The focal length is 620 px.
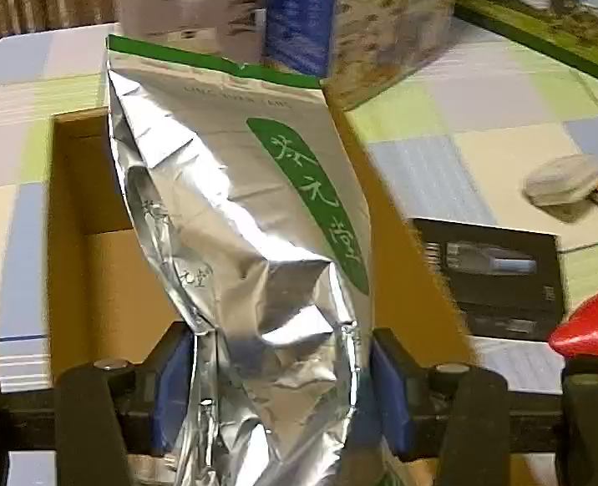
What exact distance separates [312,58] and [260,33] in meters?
0.057

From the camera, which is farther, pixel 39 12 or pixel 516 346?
pixel 39 12

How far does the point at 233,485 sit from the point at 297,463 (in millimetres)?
15

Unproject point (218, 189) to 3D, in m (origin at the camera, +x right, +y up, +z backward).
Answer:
(-0.019, 0.012, -0.143)

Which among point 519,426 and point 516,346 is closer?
point 519,426

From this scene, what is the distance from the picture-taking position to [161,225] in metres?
0.143

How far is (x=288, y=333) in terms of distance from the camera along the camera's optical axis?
13.2 centimetres

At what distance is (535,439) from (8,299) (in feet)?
1.525

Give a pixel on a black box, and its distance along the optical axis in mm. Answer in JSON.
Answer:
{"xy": [499, 274], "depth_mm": 462}

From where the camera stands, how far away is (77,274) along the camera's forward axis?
42.9 centimetres

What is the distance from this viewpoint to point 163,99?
0.156 m

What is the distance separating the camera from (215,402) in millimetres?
129

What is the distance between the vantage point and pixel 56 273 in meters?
0.346

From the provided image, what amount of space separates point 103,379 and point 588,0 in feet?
2.506

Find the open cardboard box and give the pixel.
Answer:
(77, 261)

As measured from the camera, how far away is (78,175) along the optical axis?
1.518 ft

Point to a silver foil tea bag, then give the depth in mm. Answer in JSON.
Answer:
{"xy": [248, 261], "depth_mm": 136}

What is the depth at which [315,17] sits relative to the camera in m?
0.546

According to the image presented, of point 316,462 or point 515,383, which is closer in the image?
point 316,462

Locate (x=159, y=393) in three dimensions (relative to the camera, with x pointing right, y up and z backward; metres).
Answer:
(-0.024, -0.026, -0.103)
